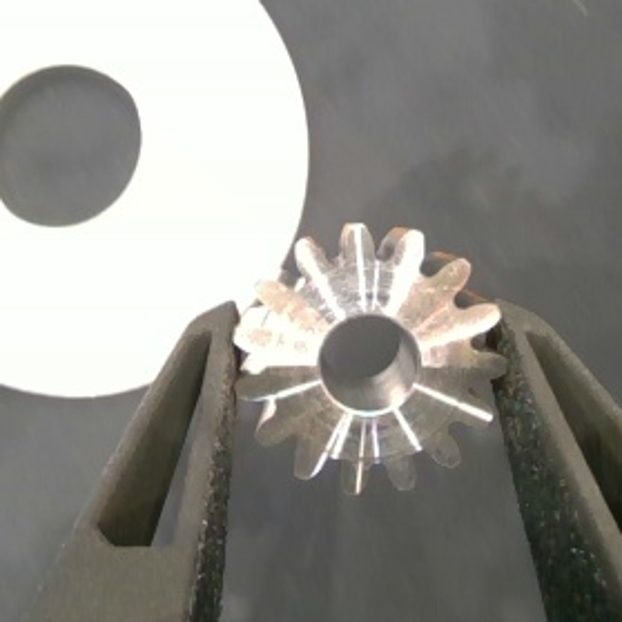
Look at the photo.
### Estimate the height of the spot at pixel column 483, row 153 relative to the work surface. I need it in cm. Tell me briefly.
It's 0.0 cm up.

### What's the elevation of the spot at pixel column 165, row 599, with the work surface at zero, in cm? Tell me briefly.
It's 14.9 cm up.

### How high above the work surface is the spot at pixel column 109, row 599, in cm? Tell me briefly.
Its height is 14.9 cm.

